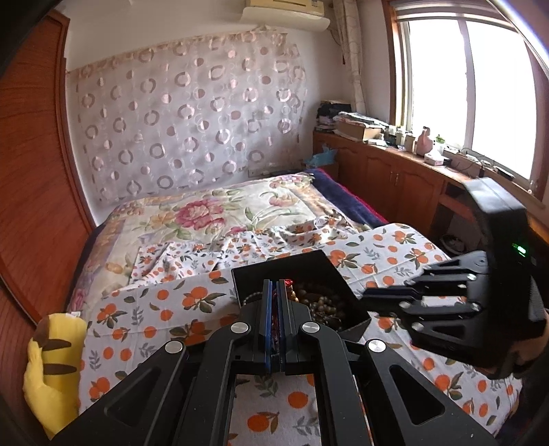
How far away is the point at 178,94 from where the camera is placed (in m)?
1.437

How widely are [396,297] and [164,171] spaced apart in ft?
6.815

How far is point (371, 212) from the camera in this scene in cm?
101.2

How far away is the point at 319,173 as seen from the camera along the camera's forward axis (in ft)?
4.677

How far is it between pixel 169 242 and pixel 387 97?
2.116m

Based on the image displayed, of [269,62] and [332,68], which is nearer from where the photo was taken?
[269,62]

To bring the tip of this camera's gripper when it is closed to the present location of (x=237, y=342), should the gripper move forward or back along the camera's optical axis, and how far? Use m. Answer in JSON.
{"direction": "back", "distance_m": 0.060}

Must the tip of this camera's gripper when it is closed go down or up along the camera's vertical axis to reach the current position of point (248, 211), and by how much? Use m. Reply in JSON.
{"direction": "up", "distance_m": 0.150}

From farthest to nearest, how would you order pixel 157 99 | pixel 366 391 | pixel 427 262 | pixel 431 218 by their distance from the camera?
pixel 157 99
pixel 431 218
pixel 427 262
pixel 366 391

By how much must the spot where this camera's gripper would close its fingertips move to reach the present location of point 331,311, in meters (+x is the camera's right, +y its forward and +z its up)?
(0.071, 0.112, -0.061)

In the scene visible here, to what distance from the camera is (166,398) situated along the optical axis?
0.133 ft

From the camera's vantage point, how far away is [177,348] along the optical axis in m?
0.063

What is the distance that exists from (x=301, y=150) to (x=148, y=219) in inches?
67.32

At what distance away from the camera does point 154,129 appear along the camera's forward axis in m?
1.519

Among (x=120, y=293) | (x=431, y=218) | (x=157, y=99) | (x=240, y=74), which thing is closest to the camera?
(x=120, y=293)

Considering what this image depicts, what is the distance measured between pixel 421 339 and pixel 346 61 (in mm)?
2407

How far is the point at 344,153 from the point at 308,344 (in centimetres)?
197.1

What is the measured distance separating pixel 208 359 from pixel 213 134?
204.8cm

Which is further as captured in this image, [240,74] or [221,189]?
[240,74]

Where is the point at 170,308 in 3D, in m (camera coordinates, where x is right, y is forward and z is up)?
(-0.155, 0.275, -0.112)

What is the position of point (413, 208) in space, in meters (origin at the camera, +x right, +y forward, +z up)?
(0.974, 1.242, 0.174)

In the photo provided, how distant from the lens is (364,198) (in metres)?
1.697

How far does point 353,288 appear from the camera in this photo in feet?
0.978

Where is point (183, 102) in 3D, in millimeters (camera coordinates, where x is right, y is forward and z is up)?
(-809, 1497, 1174)

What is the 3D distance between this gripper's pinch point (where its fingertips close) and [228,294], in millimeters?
191

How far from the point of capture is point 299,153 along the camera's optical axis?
7.057ft

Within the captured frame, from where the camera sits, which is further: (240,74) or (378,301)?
(240,74)
